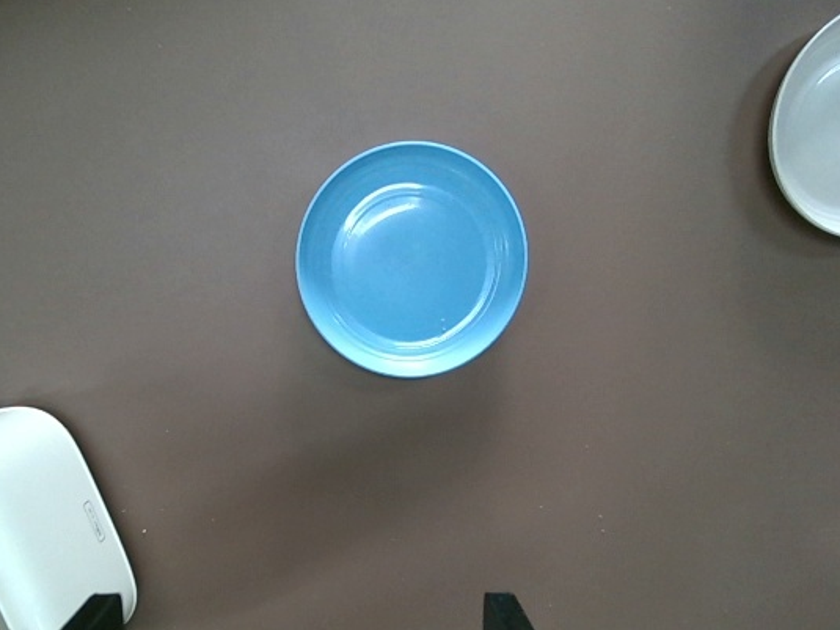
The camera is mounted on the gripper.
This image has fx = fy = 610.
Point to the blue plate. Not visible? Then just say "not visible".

<412, 260>

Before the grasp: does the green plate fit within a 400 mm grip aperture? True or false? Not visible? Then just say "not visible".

not visible

